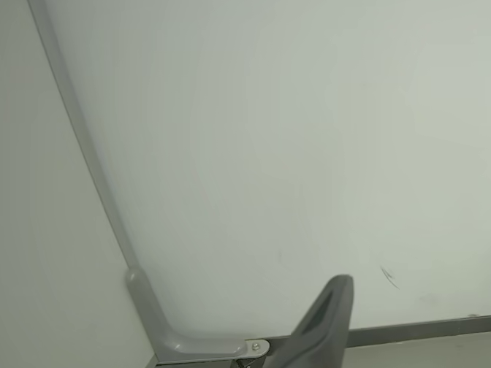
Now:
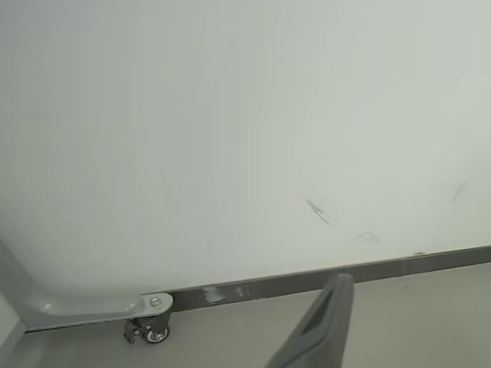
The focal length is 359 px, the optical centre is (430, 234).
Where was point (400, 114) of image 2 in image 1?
[459, 199]
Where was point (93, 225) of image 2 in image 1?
[218, 283]
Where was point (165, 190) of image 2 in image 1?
[275, 257]
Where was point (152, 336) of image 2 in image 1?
out of view
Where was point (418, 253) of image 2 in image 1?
[472, 314]
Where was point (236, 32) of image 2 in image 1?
[340, 144]
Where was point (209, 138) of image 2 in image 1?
[312, 219]
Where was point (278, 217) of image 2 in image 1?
[357, 280]
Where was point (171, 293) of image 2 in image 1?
[268, 340]
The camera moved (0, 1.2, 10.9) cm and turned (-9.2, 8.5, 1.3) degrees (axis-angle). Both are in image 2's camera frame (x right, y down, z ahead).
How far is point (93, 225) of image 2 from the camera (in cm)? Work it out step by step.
Same point in image 1: (218, 283)
Lens distortion: too large to triangulate
Estimated depth ≈ 51.7 cm
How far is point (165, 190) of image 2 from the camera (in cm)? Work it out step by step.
Same point in image 1: (275, 257)
Lens distortion: too large to triangulate
Estimated depth ≈ 52.3 cm
